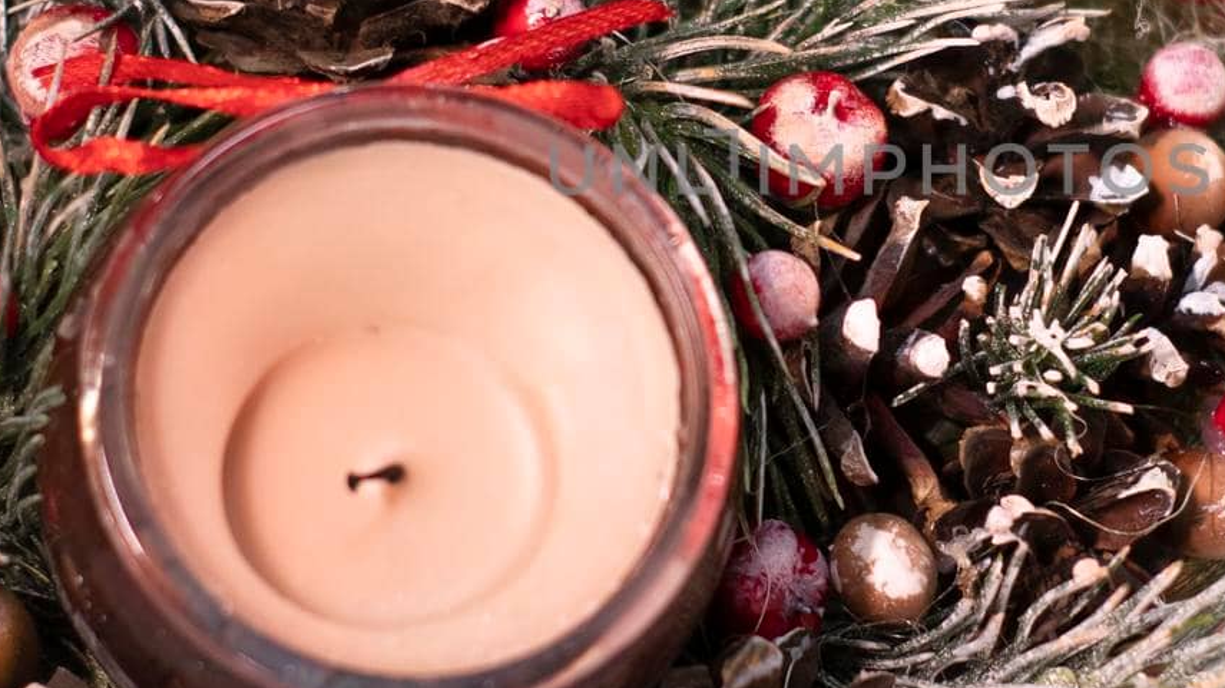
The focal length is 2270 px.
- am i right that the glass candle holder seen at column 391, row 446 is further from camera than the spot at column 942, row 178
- no
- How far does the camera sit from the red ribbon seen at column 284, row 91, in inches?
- about 8.9 inches
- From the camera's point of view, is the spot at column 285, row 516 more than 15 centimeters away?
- yes
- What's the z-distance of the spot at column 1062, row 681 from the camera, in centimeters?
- about 23.4 centimeters
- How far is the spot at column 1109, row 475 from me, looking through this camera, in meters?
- about 0.243 meters
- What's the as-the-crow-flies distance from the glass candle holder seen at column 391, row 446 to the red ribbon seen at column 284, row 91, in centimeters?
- about 3.9 centimeters
